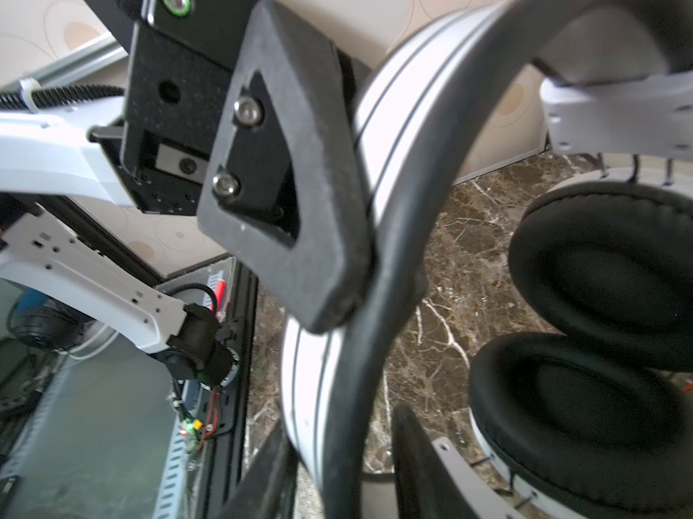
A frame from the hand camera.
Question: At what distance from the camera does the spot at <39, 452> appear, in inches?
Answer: approximately 21.3 inches

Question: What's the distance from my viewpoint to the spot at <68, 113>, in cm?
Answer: approximately 19.5 centimeters

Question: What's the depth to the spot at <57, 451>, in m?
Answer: approximately 0.529 meters

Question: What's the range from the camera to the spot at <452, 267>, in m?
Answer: approximately 0.508 meters

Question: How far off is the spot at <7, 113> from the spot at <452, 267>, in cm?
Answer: approximately 52.8 centimeters

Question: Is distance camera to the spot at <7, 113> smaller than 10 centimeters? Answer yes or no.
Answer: no

